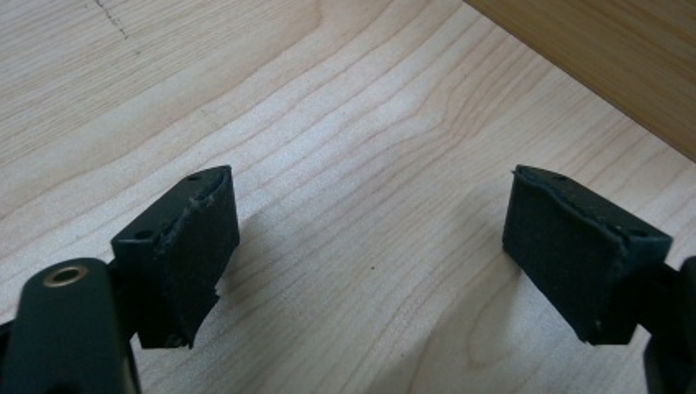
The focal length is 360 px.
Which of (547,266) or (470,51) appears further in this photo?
(470,51)

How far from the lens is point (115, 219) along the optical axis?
103mm

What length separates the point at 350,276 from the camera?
0.098 metres

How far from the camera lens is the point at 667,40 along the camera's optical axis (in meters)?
0.099

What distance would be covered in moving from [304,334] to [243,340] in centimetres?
1.6

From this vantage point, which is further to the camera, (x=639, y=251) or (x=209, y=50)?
(x=209, y=50)

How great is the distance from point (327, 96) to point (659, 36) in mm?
98

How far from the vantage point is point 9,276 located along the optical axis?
0.316ft

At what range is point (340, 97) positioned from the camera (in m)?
0.122

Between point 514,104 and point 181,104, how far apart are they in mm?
114

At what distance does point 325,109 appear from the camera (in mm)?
120

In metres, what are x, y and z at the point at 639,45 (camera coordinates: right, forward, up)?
(0.086, 0.105, 0.045)

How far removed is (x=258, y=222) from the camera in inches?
4.08

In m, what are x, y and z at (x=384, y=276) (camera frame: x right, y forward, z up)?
(0.010, 0.098, -0.022)

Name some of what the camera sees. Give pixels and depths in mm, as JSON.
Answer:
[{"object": "box wall", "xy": [606, 56], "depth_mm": 114}]

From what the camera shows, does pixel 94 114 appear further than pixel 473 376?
Yes

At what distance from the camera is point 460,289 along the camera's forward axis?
9.6cm

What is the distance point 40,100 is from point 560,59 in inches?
7.15
